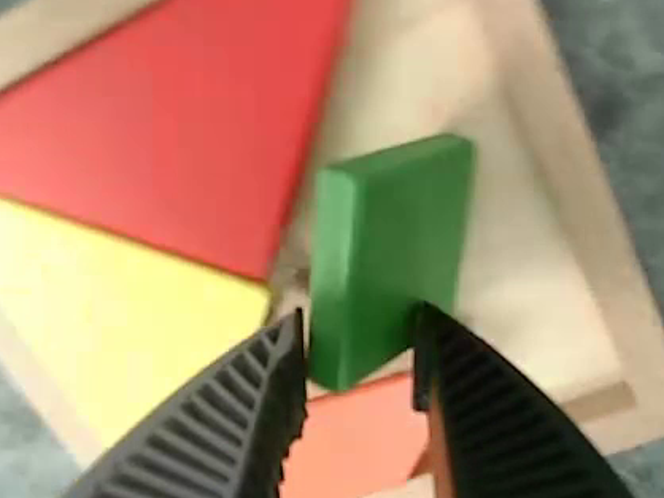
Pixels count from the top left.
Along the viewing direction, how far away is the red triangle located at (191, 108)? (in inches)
4.9 inches.

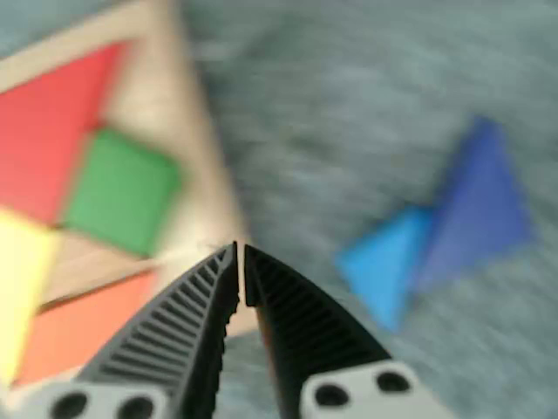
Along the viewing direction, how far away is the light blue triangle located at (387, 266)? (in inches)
5.4 inches.

